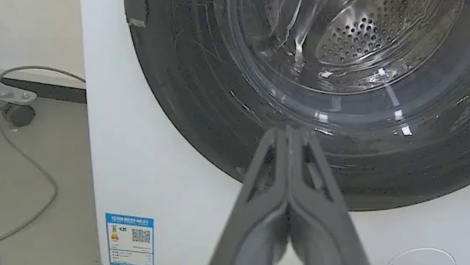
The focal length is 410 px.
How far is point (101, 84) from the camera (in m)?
0.481
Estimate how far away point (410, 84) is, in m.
0.540
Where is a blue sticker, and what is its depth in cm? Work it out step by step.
Pixel: (128, 231)
Edge pixels: (107, 241), (153, 241)
Size in the image = 153 - 107 = 46 px
True size: about 6.9 cm
Depth = focal length * true size / size in the image = 410 * 6.9 / 46 = 61.5 cm
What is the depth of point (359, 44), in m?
0.517
